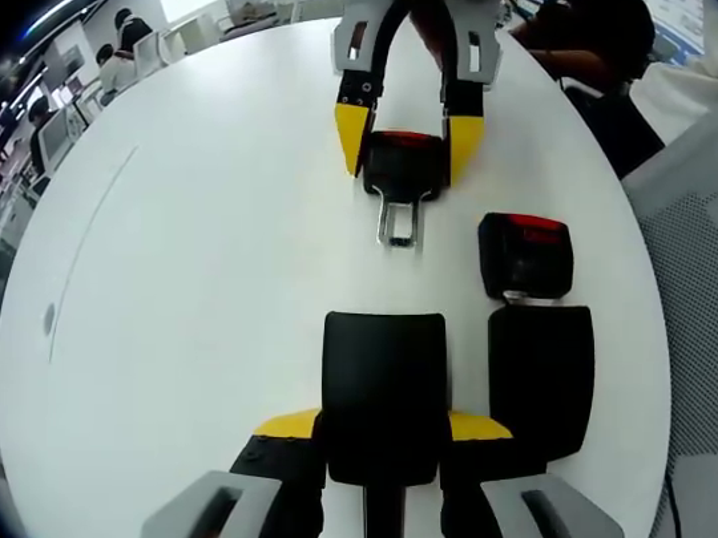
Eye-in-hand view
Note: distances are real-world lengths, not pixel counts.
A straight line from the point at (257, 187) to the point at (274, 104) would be 11.9 cm long.
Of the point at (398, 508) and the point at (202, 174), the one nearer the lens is the point at (398, 508).
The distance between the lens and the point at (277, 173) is 18.9 cm.
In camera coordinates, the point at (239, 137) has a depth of 21.7 cm.
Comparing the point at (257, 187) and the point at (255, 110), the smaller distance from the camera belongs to the point at (257, 187).
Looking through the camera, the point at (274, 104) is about 23.7 cm away.
